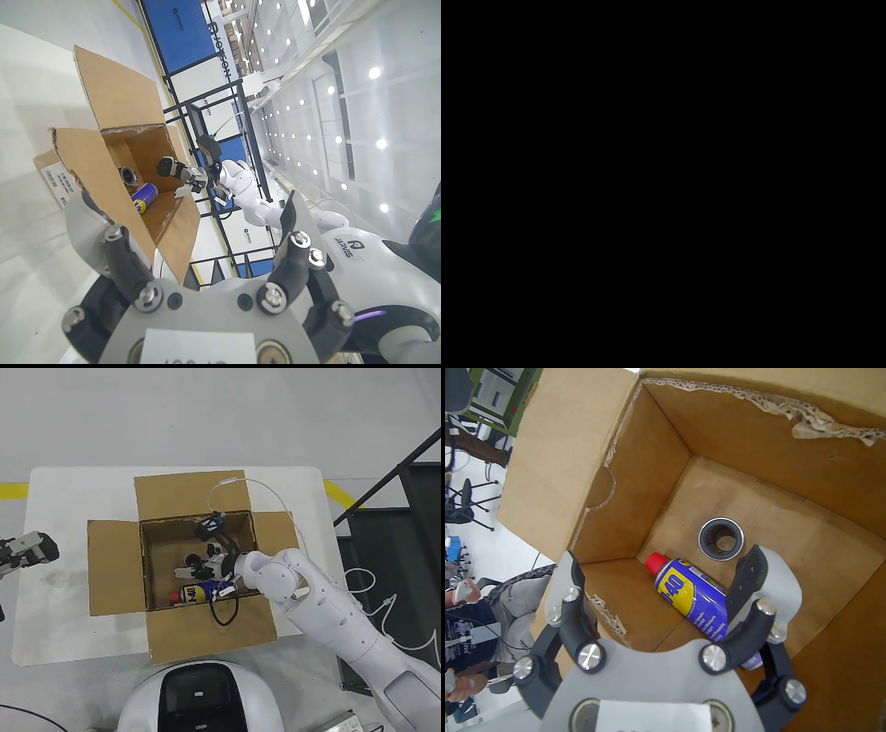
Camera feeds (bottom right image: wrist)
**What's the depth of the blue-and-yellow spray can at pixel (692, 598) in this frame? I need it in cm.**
20.9

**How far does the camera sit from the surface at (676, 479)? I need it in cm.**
28.1

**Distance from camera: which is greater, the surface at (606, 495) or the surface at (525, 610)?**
surface at (525, 610)

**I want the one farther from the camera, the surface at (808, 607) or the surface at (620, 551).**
surface at (620, 551)

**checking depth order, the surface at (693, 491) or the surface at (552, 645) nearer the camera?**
surface at (552, 645)

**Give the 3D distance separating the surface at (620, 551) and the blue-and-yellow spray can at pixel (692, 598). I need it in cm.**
14.2

